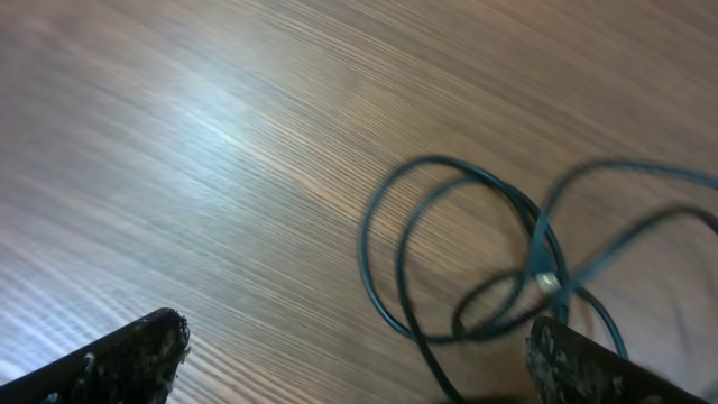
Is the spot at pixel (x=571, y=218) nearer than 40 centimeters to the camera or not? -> Yes.
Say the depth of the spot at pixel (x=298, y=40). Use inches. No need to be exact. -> The depth is 11 inches.
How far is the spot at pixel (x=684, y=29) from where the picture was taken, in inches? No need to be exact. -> The depth is 12 inches.
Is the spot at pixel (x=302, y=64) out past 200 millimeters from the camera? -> Yes.
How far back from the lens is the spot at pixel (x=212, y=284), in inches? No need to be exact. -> Roughly 10 inches from the viewpoint.
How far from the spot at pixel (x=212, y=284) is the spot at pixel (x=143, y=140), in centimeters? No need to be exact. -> Straight line: 11 centimeters.
